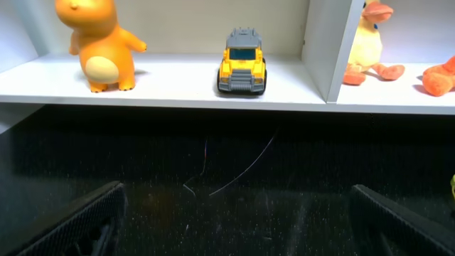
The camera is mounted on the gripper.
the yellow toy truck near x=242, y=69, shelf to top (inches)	2.9
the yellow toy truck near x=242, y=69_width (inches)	2.2
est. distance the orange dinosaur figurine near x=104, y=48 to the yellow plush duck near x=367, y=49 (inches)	14.3
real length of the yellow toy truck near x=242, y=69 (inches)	3.2
